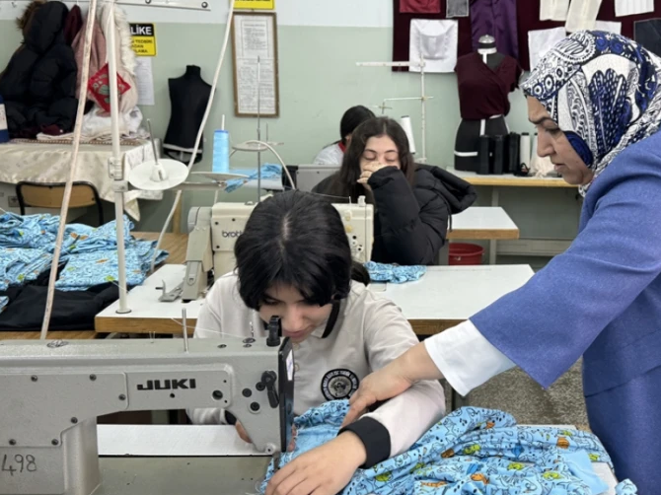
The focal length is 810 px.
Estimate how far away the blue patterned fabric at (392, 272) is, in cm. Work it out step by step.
Edge pixels: (365, 266), (426, 272)
Real span ≈ 20.4 cm
Apparent span = sqrt((426 - 365)^2 + (272 - 266)^2) = 61 px
Distance from the camera = focal length * real span / apparent span = 810 * 20.4 / 61 = 270.9 cm
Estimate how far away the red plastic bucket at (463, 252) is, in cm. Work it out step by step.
Edge pixels: (447, 253), (484, 253)
Real span ≈ 17.8 cm
Apparent span = 484 - 447 = 37 px
Distance from the camera = focal length * real span / apparent span = 810 * 17.8 / 37 = 389.7 cm
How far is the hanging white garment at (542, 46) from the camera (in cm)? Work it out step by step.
Edge pixels: (529, 63), (564, 28)
Real span ≈ 33.8 cm
Apparent span = sqrt((564 - 529)^2 + (63 - 28)^2) = 49 px
Distance from the camera = focal length * real span / apparent span = 810 * 33.8 / 49 = 558.7 cm
